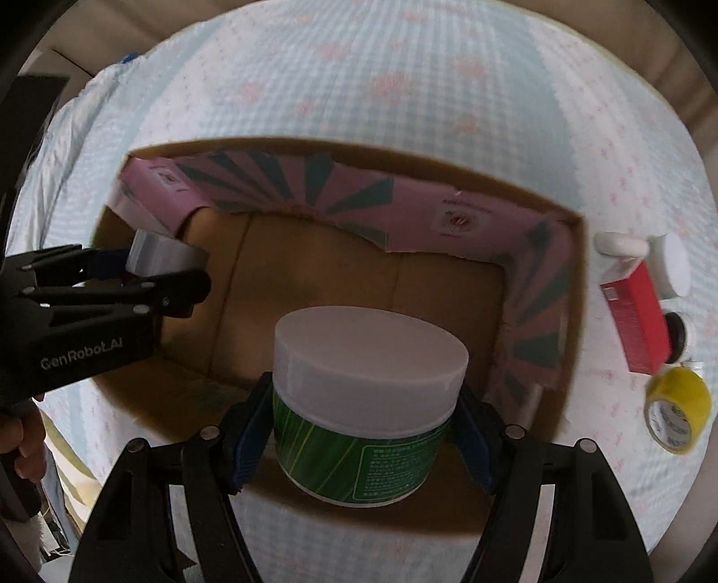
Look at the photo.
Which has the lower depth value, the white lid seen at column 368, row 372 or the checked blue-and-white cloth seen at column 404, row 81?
the white lid

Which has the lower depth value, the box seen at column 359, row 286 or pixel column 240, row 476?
pixel column 240, row 476

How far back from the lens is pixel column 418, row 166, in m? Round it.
0.11 meters

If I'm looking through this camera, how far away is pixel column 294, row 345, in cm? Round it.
8 centimeters

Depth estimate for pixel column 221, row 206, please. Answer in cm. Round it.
20 centimeters

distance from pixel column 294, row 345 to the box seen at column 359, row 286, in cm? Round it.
12 centimeters

